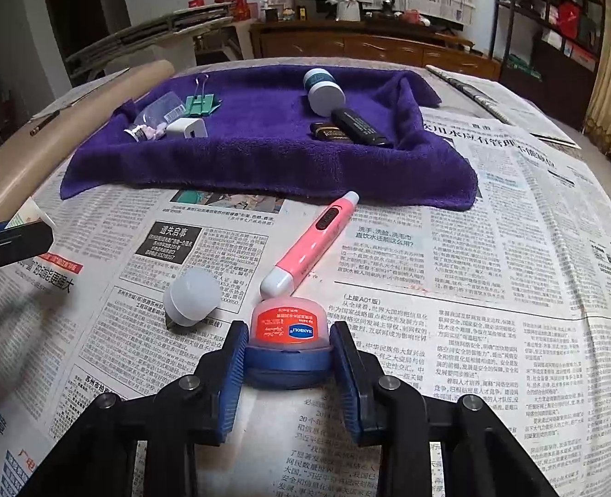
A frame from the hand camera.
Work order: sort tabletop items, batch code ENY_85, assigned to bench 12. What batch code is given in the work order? The batch code is ENY_85.
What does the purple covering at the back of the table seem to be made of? It seems to be made of soft towel-like fabric.
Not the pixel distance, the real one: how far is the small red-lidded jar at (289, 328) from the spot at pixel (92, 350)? About 0.120 m apart.
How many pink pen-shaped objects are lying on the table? There is one pink pen-shaped object on the table.
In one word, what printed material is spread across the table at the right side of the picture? Newspaper
